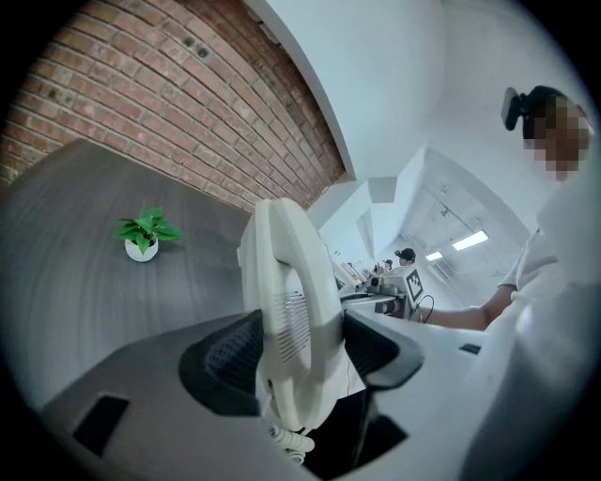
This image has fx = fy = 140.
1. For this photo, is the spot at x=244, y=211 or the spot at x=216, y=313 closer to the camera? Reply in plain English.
From the camera's viewpoint, the closer of the spot at x=244, y=211 and the spot at x=216, y=313 is the spot at x=216, y=313.
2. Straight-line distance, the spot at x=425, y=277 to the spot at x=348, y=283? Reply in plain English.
The actual distance between the spot at x=425, y=277 and the spot at x=348, y=283 is close to 4.955 m.
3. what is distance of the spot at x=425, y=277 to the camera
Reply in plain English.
The distance between the lens and the spot at x=425, y=277 is 4.255 m.
